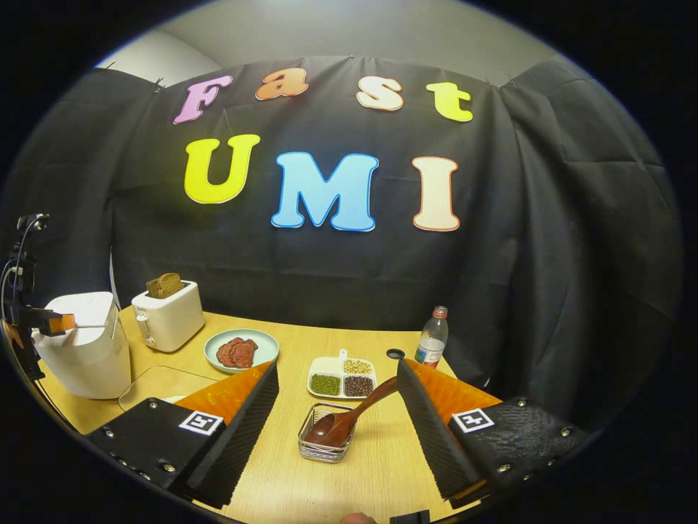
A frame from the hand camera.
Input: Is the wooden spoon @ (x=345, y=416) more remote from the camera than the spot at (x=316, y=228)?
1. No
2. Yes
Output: 1
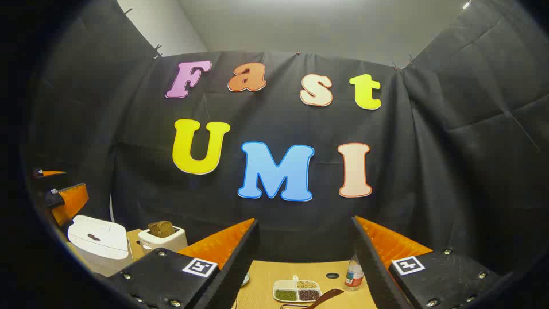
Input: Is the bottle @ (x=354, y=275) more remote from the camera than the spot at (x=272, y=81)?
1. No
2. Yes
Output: 1
